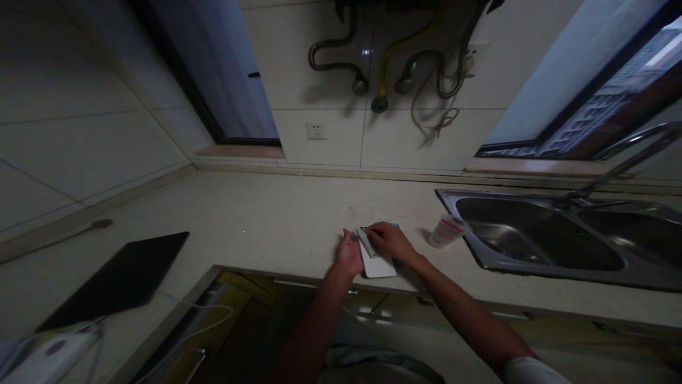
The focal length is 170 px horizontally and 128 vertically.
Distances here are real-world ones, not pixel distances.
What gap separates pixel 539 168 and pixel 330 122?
0.981 meters

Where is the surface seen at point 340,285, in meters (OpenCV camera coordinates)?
(0.004, 0.259, 0.348)

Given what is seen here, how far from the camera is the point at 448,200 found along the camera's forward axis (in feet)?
2.194

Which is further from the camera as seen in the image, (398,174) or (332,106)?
(398,174)

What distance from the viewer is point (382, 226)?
0.408 meters

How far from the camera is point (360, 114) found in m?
0.612

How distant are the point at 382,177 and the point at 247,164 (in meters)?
0.687

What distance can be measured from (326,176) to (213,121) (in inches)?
30.32

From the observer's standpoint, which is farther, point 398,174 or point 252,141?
point 252,141

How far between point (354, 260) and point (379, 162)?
55.3 cm

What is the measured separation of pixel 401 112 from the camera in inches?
23.05

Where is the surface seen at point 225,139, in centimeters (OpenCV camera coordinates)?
(-61.7, -38.3, 90.4)

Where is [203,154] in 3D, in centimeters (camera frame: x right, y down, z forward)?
(-72.0, -27.1, 88.5)

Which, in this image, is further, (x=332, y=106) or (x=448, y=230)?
(x=332, y=106)

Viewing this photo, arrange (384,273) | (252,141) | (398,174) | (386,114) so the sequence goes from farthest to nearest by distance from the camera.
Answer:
1. (252,141)
2. (398,174)
3. (386,114)
4. (384,273)

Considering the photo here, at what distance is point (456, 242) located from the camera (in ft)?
1.566

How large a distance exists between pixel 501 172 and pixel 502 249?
415mm

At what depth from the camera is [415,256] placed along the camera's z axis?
35.2cm

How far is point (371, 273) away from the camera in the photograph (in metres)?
0.370

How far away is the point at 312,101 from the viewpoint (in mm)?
597

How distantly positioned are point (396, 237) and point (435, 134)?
0.527m

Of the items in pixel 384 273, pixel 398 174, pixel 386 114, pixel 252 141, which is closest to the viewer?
pixel 384 273

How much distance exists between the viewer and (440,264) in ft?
1.377
